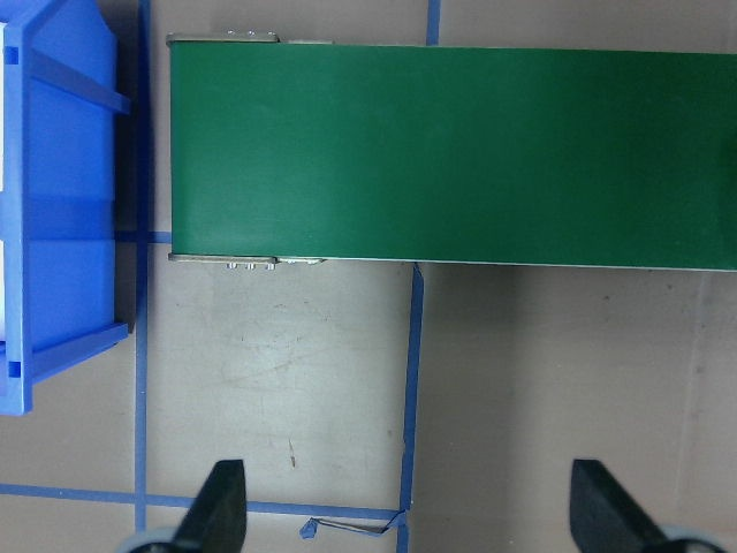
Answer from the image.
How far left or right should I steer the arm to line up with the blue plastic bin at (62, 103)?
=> 22.7 centimeters left
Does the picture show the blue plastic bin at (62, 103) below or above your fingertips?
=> above
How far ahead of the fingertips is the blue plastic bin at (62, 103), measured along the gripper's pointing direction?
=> 22.4 centimeters
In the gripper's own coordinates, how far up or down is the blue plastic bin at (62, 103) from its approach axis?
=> 15.4 centimeters up
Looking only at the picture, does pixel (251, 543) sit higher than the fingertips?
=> no
